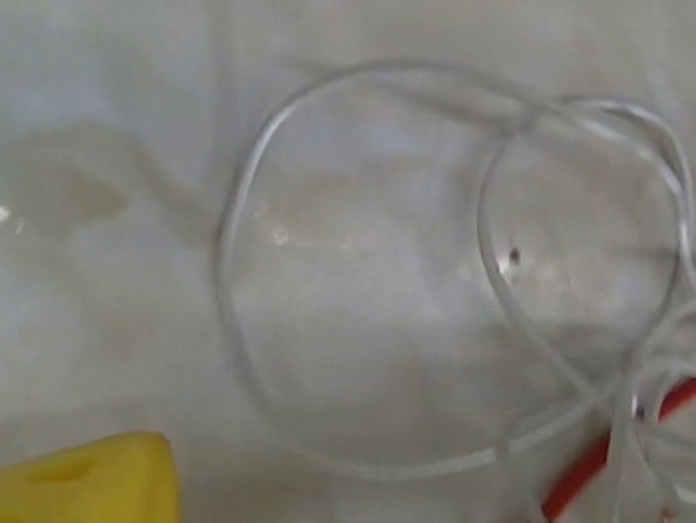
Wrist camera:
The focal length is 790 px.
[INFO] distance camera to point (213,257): 10.8 cm.
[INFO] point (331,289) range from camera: 11.2 cm.
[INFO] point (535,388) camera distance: 12.1 cm.
